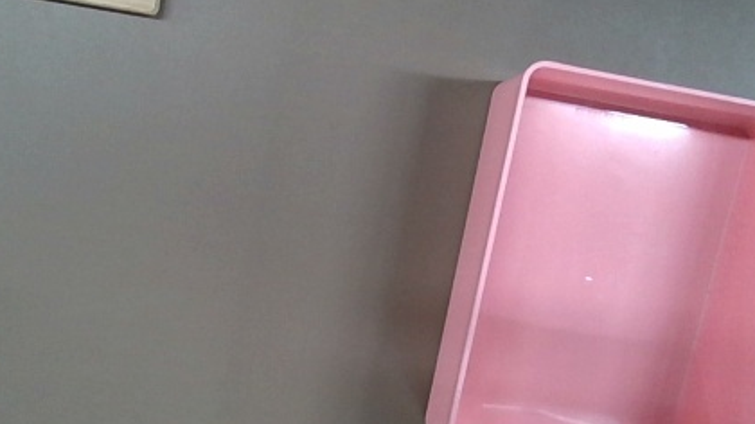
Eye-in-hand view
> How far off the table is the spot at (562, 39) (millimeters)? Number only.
0
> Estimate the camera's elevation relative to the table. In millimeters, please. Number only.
567
